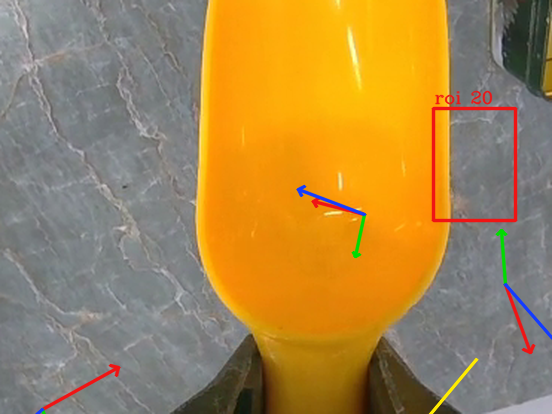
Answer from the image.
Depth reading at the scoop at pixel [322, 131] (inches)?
approx. 4.7 inches

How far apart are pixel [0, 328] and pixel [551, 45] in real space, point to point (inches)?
approx. 15.1 inches

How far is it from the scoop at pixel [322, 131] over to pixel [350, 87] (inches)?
approx. 0.4 inches

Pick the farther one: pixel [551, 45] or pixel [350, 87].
pixel [551, 45]

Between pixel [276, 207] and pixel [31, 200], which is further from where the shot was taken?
pixel [31, 200]

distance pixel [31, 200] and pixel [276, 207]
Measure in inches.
approx. 10.1 inches

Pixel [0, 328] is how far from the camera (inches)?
approx. 15.0 inches

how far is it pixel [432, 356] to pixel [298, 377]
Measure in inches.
approx. 15.6 inches

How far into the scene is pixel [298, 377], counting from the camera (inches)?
approx. 4.7 inches

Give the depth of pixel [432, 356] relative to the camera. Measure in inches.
approx. 19.0 inches

